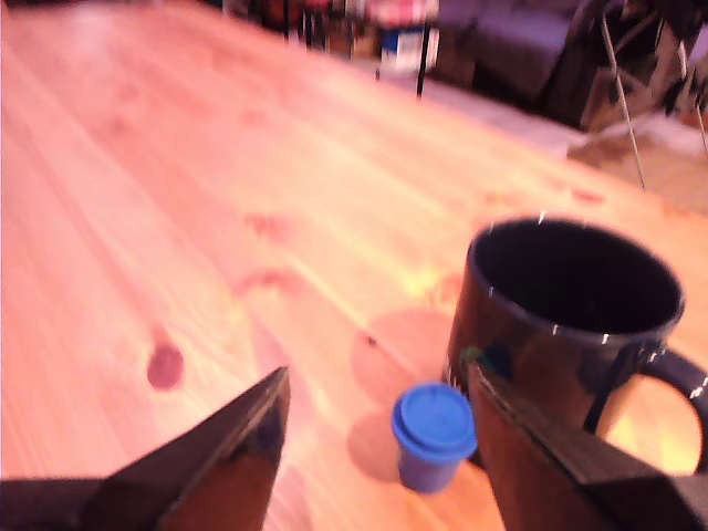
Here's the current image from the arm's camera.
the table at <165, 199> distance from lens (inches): 16
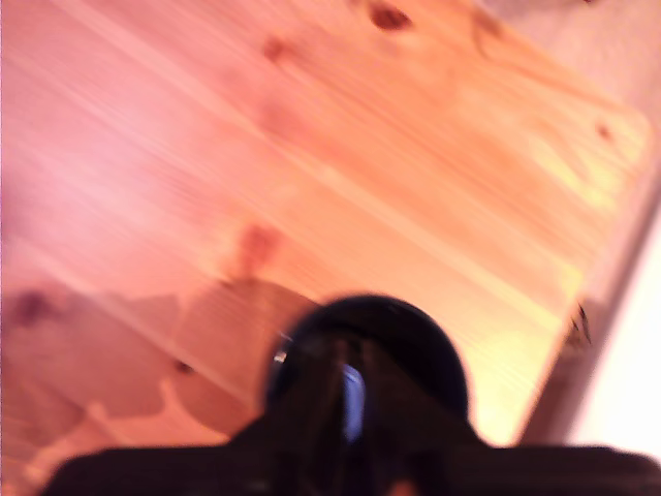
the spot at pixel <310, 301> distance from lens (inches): 11
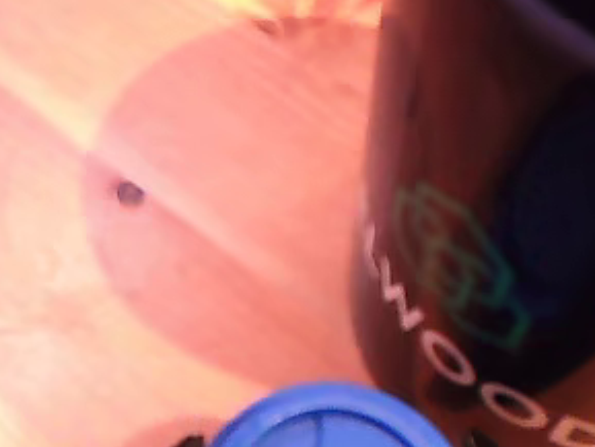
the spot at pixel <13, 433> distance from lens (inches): 6
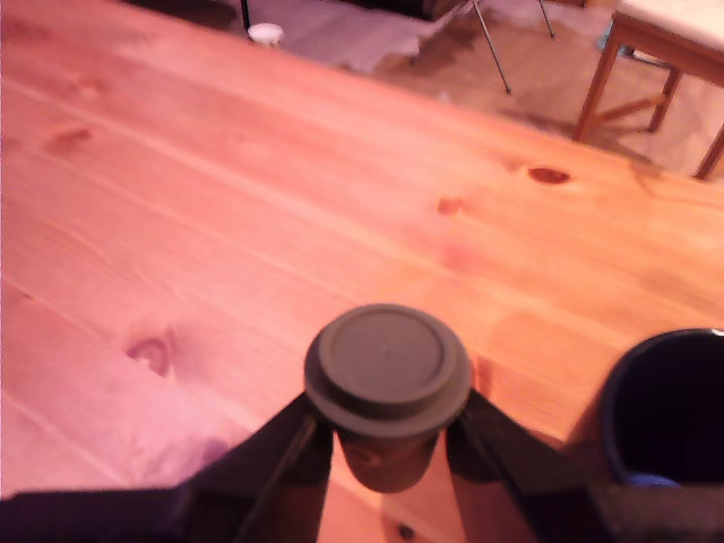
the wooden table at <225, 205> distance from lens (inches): 14
